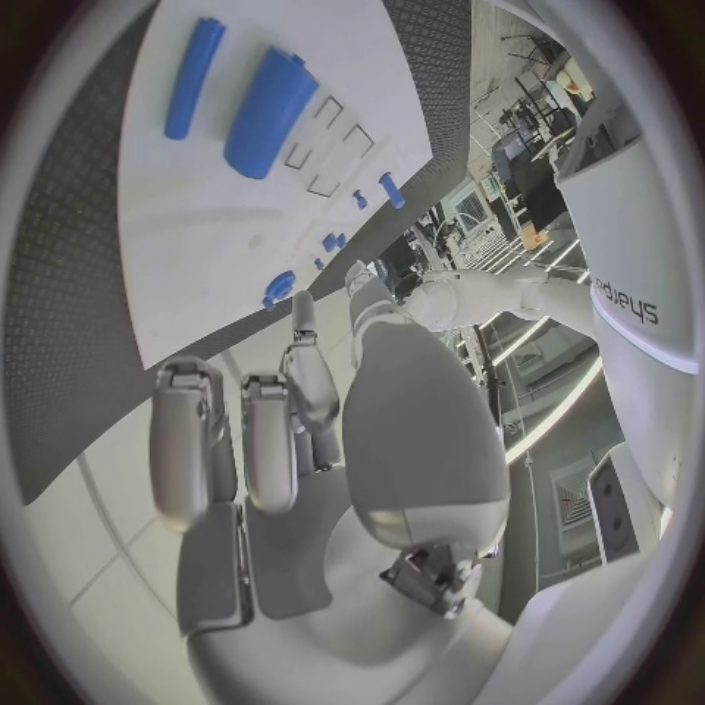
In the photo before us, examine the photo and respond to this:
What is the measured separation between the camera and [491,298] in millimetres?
371

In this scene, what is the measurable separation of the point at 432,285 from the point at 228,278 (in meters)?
0.363

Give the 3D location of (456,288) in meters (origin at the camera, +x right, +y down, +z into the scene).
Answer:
(0.233, -0.108, 0.374)

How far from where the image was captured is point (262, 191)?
14.7 centimetres

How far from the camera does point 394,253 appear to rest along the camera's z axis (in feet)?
5.362

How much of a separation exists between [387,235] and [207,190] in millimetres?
531

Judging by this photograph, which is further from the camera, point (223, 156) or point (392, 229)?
point (392, 229)

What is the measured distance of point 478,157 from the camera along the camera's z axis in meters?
1.829

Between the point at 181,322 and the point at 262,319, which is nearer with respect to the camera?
the point at 181,322

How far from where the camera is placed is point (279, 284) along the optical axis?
32.0cm

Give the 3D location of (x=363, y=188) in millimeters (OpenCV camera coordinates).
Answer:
(24, -182, 239)

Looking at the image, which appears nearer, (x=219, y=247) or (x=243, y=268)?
(x=219, y=247)

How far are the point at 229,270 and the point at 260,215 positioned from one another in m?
0.075

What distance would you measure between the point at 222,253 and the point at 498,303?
522 millimetres

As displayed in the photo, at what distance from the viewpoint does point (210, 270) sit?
0.183 m

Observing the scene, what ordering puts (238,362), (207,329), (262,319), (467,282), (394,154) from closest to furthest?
(394,154), (207,329), (467,282), (262,319), (238,362)

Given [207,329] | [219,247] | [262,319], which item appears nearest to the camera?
[219,247]

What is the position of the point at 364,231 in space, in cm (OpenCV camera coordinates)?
(4.3, -21.9, 41.6)

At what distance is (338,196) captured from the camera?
223mm

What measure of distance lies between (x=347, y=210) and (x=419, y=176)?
18.5cm

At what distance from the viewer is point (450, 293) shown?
1.208 feet

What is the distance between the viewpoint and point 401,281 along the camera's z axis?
1702mm

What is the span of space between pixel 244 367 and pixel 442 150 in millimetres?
1190
